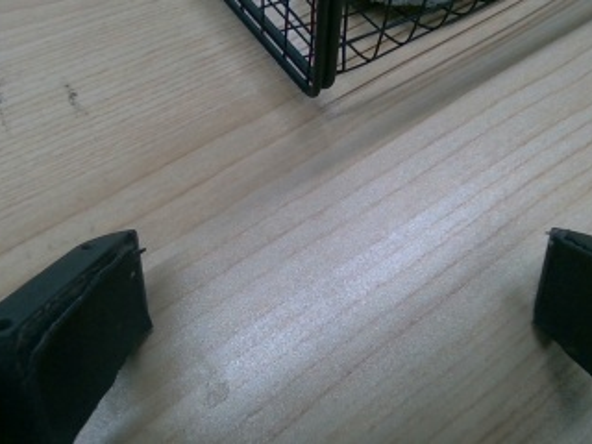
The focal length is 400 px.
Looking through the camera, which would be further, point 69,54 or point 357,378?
point 69,54

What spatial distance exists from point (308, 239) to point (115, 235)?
0.155 ft

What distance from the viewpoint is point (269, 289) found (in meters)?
0.099

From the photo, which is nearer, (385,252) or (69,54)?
(385,252)

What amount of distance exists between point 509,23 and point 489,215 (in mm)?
82

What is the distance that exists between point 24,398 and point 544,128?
0.142 m

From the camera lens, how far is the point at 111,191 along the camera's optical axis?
112 mm

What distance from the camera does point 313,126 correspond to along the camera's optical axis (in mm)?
122

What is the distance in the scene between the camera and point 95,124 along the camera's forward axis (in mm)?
123

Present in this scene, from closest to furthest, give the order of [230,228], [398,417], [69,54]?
1. [398,417]
2. [230,228]
3. [69,54]

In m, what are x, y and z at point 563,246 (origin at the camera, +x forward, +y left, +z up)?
(0.076, -0.051, -0.005)

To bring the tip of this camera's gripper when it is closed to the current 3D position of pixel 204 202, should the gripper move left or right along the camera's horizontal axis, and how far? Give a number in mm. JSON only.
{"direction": "left", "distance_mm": 36}

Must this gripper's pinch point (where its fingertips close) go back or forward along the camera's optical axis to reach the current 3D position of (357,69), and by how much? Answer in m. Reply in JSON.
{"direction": "forward", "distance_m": 0.020}

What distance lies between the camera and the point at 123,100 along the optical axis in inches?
5.00

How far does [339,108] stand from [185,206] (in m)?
0.056

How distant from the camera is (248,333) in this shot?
95 mm

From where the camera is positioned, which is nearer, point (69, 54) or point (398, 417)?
point (398, 417)

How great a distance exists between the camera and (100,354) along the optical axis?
6.9 centimetres

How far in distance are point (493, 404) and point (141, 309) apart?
0.259ft

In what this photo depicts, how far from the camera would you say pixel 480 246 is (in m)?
0.104

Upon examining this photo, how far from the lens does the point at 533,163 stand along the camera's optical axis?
0.116 metres

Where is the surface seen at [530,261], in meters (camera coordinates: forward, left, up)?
(0.103, -0.060, -0.010)

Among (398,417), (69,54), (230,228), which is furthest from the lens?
(69,54)

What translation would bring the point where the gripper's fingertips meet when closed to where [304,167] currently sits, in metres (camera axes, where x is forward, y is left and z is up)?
(0.003, 0.008, 0.022)

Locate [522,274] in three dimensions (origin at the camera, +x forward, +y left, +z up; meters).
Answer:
(0.101, -0.057, -0.013)

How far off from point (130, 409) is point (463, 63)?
14.0 centimetres

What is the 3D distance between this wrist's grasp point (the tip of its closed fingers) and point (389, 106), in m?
0.049
